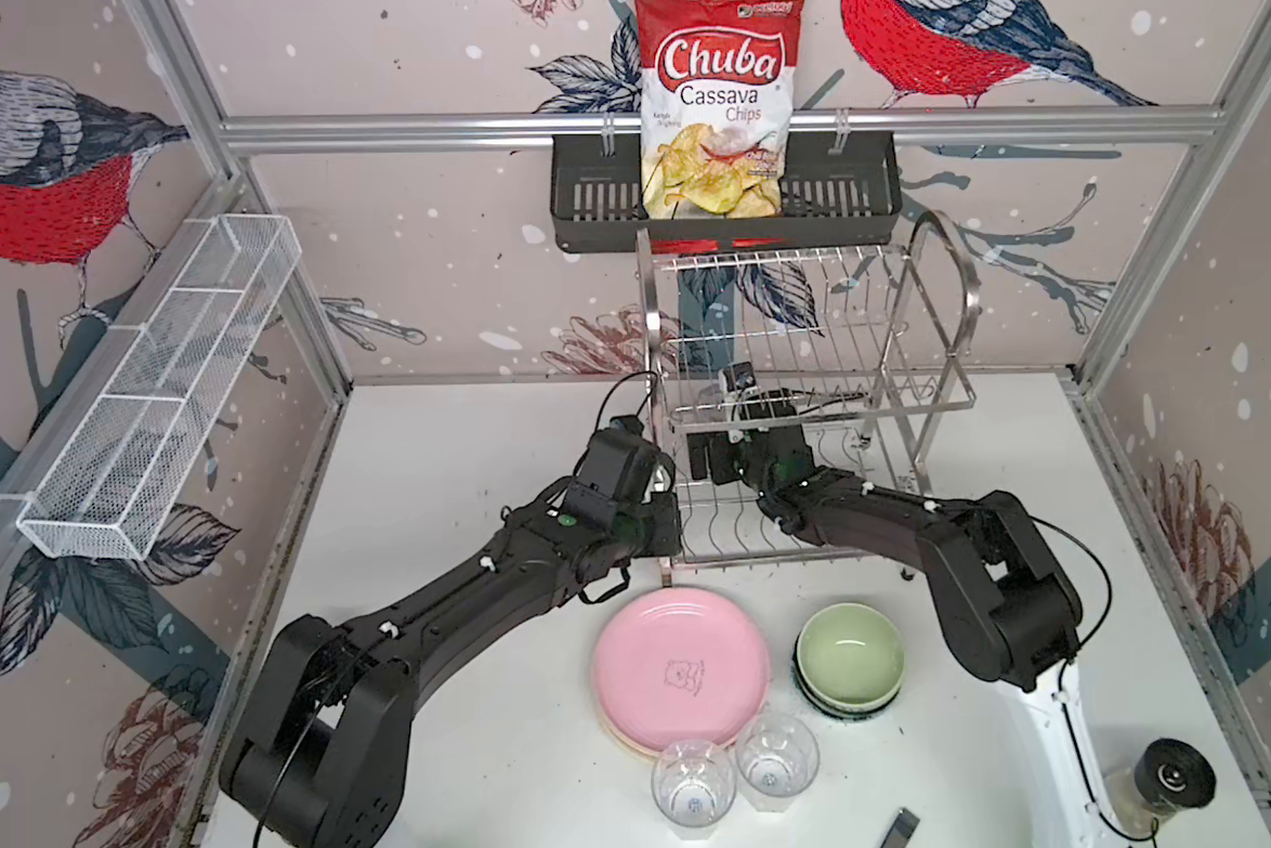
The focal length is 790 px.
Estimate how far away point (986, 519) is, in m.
0.645
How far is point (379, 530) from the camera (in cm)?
106.7
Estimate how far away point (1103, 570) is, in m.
0.554
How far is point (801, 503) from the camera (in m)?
0.793
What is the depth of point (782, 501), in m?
0.826
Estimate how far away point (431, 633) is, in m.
0.506
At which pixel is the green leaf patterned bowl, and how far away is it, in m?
(844, 688), 0.876 m
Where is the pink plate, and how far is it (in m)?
(676, 664), 0.908 m
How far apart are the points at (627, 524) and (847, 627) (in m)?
0.296
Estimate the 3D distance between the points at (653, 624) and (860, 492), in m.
0.324
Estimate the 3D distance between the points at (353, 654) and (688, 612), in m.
0.513
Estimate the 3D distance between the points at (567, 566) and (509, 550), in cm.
4.7
